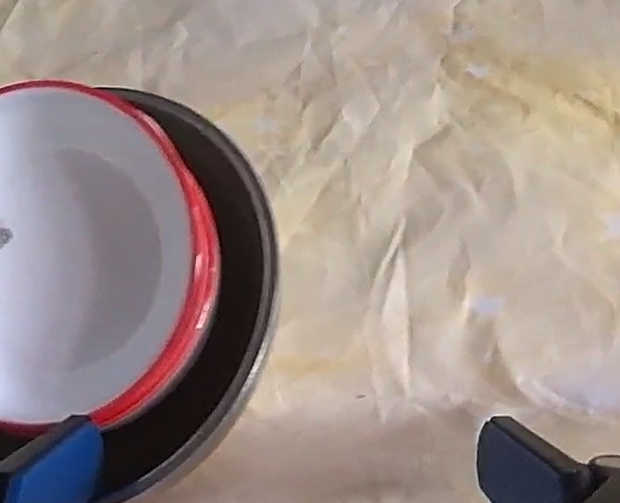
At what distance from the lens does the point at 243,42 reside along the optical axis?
0.895 ft

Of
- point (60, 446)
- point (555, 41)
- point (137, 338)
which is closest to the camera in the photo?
point (60, 446)

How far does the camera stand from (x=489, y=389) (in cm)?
20.5

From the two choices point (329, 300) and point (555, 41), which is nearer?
point (329, 300)

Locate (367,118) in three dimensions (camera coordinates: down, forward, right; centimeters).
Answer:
(-4.9, 25.0, 2.1)

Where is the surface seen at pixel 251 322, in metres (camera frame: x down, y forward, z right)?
(0.017, 0.167, -0.014)

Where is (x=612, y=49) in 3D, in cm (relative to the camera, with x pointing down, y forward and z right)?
(-8.5, 26.1, 12.7)

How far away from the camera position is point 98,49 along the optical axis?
0.279 meters

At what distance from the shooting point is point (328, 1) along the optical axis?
28.1 cm

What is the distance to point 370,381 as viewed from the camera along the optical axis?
8.21 inches

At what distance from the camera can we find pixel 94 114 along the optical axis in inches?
6.64

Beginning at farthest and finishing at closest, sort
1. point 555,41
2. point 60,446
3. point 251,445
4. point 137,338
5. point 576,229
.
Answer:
point 555,41 > point 576,229 > point 251,445 > point 137,338 > point 60,446

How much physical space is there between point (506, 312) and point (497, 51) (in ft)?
0.365

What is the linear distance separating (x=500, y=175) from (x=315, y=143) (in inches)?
2.64

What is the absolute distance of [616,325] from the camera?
21.1cm

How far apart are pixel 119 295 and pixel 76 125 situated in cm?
4.6

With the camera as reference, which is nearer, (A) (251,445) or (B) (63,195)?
(B) (63,195)

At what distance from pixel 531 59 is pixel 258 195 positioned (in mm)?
144

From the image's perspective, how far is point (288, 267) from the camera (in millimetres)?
227

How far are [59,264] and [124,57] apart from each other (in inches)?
5.29

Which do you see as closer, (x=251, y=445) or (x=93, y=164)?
(x=93, y=164)

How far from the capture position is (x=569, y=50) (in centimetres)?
26.2

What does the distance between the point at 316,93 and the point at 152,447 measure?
0.152 meters
